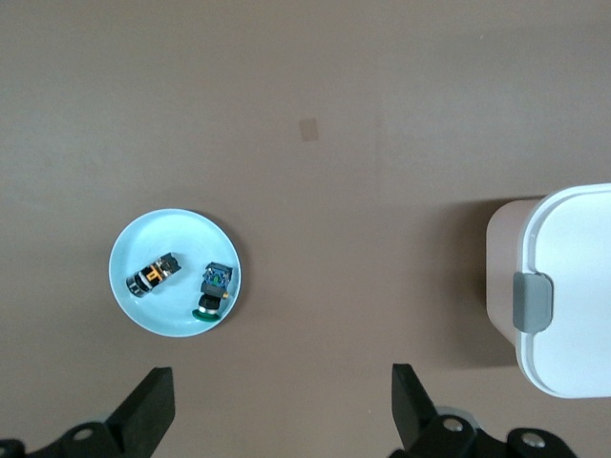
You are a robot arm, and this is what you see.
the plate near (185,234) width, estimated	184mm
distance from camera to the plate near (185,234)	527mm
